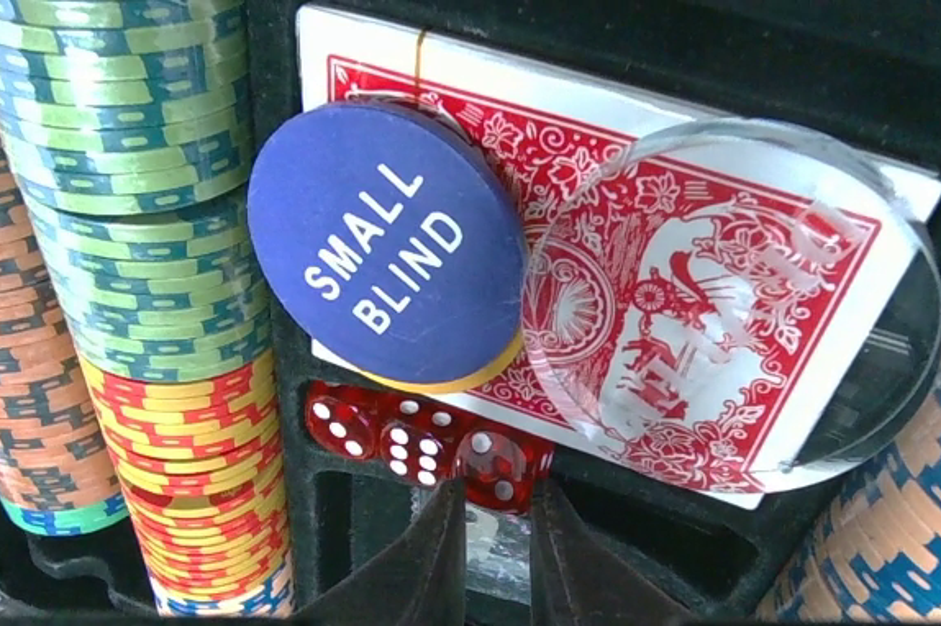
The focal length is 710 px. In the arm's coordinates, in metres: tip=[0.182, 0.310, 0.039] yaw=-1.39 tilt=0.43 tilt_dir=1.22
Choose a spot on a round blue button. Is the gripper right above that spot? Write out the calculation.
Round blue button: pixel (386, 246)
Going straight down, the gripper lands at: (499, 490)
Gap right in the image ≈ -0.015 m
Gap up in the image ≈ 0.059 m
Image right, in the arm's axes = (cos(yaw), sin(yaw)) = (cos(-1.39), sin(-1.39)) = (0.180, -0.984)
Image up, in the arm's axes = (-sin(yaw), cos(yaw)) = (0.984, 0.180)
Move = gap right × image right + gap up × image up = -0.015 × (0.180, -0.984) + 0.059 × (0.984, 0.180) = (0.055, 0.025) m
New position = tip + move = (0.182, 0.310) + (0.055, 0.025) = (0.237, 0.335) m
Distance to move = √(0.055² + 0.025²) = 0.060 m
Lined up (within 0.02 m)? 0.060 ≥ 0.02, so no
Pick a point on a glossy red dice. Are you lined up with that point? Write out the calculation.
Glossy red dice: pixel (418, 440)
Going straight down, the gripper lands at: (499, 490)
Gap right in the image ≈ -0.018 m
Gap up in the image ≈ 0.009 m
Image right, in the arm's axes = (cos(yaw), sin(yaw)) = (cos(-1.39), sin(-1.39)) = (0.180, -0.984)
Image up, in the arm's axes = (-sin(yaw), cos(yaw)) = (0.984, 0.180)
Move = gap right × image right + gap up × image up = -0.018 × (0.180, -0.984) + 0.009 × (0.984, 0.180) = (0.006, 0.019) m
New position = tip + move = (0.182, 0.310) + (0.006, 0.019) = (0.188, 0.329) m
Distance to move = √(0.006² + 0.019²) = 0.01992 m
Lined up (within 0.02 m)? 0.01992 < 0.02, so yes
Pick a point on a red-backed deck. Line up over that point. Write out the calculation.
Red-backed deck: pixel (664, 312)
Going straight down, the gripper lands at: (499, 490)
Gap right in the image ≈ 0.028 m
Gap up in the image ≈ 0.053 m
Image right, in the arm's axes = (cos(yaw), sin(yaw)) = (cos(-1.39), sin(-1.39)) = (0.180, -0.984)
Image up, in the arm's axes = (-sin(yaw), cos(yaw)) = (0.984, 0.180)
Move = gap right × image right + gap up × image up = 0.028 × (0.180, -0.984) + 0.053 × (0.984, 0.180) = (0.057, -0.018) m
New position = tip + move = (0.182, 0.310) + (0.057, -0.018) = (0.239, 0.292) m
Distance to move = √(0.057² + (-0.018)²) = 0.060 m
Lined up before the move (within 0.02 m)? 0.060 ≥ 0.02, so no
